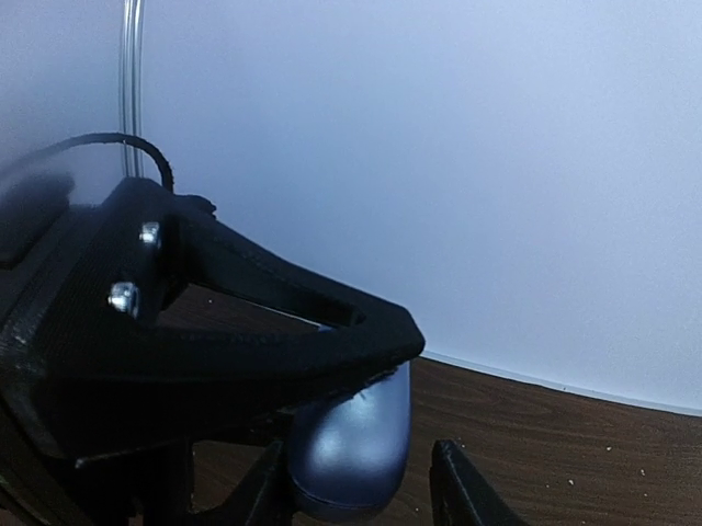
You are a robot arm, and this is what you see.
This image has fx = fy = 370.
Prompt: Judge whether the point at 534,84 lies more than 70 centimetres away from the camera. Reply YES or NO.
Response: NO

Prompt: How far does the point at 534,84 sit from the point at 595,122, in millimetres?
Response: 86

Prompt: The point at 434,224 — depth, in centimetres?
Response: 47.7

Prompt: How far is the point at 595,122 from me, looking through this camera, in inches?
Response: 14.1

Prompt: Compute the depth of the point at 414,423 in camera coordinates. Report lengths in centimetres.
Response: 40.3

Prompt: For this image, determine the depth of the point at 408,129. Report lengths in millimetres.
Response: 447

